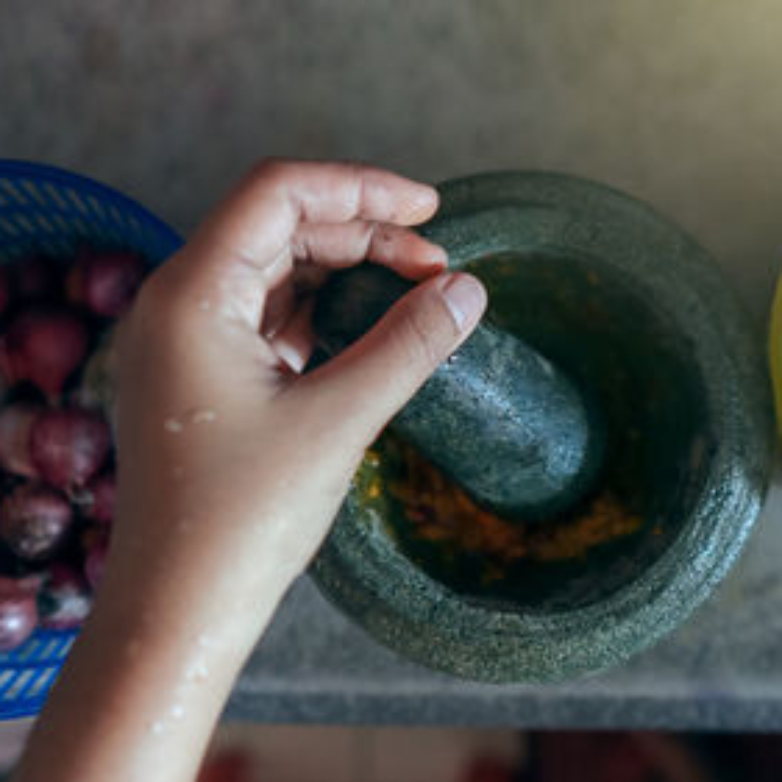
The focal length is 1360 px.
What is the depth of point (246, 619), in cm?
42.5
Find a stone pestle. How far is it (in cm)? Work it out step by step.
Position in the image: (480, 407)
Opposite edges: (324, 285), (588, 491)
Apparent size = √((588 - 324)² + (491 - 285)²) = 335 px
True size ≈ 11.6 cm
Depth = focal length × true size / apparent size = 1360 × 11.6 / 335 = 47.1 cm
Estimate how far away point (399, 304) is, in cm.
42.0
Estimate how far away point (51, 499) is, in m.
0.533
